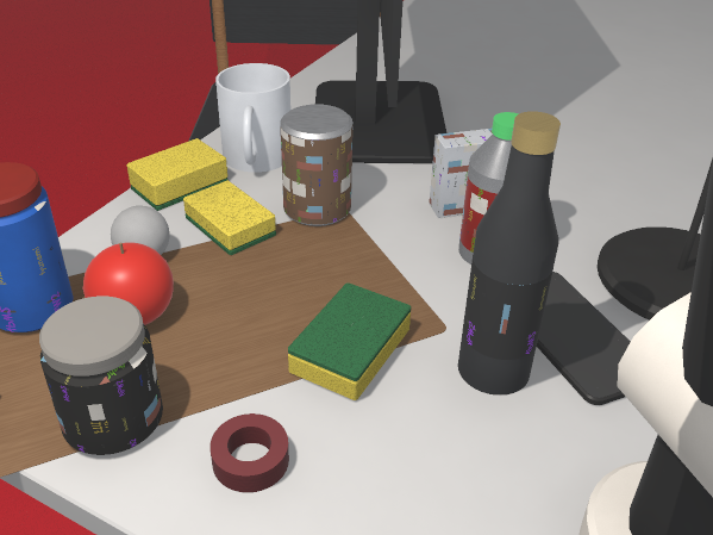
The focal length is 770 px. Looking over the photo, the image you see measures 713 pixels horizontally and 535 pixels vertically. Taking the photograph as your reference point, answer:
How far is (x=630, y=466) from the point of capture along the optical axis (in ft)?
1.76

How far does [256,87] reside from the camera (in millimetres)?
927

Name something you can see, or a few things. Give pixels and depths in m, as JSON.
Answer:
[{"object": "sponge", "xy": [230, 217], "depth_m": 0.781}, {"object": "can", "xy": [317, 163], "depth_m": 0.767}, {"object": "jar", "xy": [12, 244], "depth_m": 0.616}]

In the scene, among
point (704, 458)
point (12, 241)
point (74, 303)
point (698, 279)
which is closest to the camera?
point (698, 279)

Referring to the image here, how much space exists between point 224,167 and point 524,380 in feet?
1.39

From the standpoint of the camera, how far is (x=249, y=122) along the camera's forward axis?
32.88 inches

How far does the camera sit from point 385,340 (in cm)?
64.0

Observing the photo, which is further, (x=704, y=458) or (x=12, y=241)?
(x=12, y=241)

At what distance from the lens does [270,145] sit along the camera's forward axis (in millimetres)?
890

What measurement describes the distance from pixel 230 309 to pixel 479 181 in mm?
259

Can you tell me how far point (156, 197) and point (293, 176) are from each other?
15.8cm

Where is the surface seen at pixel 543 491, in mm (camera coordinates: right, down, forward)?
(134, 160, 562)

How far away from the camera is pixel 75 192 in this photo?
7.778 feet

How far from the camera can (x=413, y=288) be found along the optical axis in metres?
0.74

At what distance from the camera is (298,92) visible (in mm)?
1082

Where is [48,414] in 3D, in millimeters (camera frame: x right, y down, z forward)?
(-244, 116, 604)

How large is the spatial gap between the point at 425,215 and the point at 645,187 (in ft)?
0.87

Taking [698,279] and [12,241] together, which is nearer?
[698,279]
